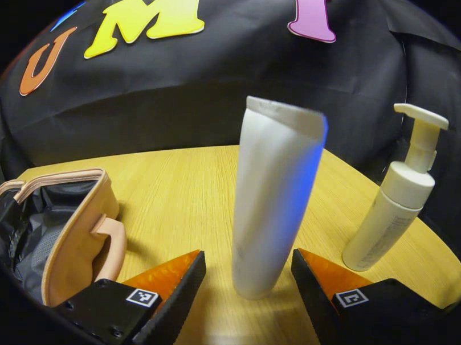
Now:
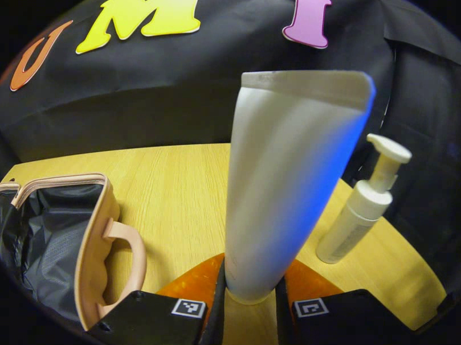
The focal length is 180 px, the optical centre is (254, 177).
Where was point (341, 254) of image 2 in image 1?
[373, 259]
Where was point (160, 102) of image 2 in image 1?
[170, 102]
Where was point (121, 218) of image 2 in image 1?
[119, 217]
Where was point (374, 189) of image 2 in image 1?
[413, 169]
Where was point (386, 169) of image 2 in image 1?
[424, 139]
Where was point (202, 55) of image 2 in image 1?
[209, 54]
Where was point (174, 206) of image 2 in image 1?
[178, 206]
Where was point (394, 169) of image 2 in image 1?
[433, 142]
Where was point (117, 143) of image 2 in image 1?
[127, 146]
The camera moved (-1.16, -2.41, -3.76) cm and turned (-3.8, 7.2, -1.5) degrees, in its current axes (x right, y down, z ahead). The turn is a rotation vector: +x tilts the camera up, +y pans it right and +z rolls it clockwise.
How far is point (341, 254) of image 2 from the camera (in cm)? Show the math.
Match in image 1: (373, 259)
Lens distortion: too large to triangulate
Depth: about 18.9 cm
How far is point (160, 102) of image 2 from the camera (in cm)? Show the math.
Match in image 1: (170, 102)
Lens distortion: too large to triangulate
Depth: about 35.4 cm
